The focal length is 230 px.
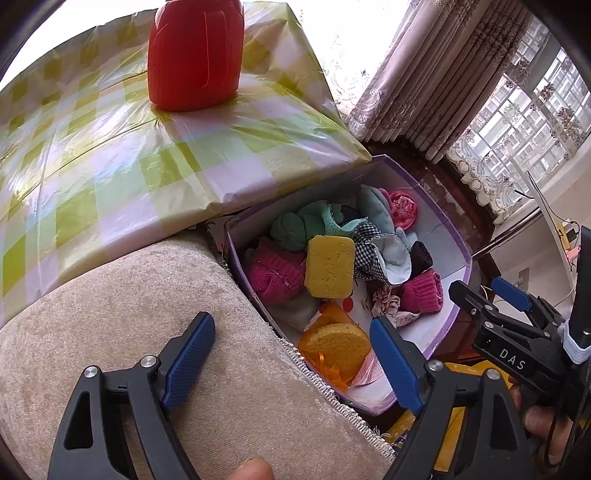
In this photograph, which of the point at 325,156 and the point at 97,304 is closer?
the point at 97,304

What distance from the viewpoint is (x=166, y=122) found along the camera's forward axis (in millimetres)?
219

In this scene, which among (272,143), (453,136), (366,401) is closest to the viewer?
(366,401)

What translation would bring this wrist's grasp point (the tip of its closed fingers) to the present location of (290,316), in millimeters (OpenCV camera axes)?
(0, 40, 139)

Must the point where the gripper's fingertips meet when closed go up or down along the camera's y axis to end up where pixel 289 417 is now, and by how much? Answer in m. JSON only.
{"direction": "down", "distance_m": 0.042}

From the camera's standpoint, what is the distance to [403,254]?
24.8cm

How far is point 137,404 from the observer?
0.047 m

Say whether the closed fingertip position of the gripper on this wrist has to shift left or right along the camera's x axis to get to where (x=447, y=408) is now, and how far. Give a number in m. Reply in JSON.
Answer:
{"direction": "right", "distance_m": 0.048}

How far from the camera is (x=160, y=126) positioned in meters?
0.213

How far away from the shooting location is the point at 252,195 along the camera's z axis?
0.203 meters

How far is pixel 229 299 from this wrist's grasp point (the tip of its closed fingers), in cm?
3.9

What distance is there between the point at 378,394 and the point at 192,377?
21.4cm

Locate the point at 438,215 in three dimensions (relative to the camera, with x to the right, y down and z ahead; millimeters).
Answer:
(247, -67, 321)

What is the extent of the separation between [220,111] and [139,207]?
173 millimetres

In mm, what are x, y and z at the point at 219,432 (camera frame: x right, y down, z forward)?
(-29, 74, 70)

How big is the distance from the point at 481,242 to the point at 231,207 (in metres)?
1.989

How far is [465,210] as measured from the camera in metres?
1.493

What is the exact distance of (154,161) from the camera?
0.620ft

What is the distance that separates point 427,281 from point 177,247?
0.312 m

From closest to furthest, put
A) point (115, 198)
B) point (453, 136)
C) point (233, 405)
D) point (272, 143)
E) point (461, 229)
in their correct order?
point (233, 405) < point (115, 198) < point (272, 143) < point (453, 136) < point (461, 229)

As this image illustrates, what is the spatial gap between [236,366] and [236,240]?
0.171 m

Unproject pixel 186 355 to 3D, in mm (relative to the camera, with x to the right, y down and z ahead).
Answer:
(-42, 40, 78)

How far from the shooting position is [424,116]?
1.246 meters

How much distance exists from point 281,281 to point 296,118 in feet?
0.701

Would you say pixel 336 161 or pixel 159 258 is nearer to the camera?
pixel 159 258

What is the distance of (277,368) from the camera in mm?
109

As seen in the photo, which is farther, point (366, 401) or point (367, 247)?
point (367, 247)
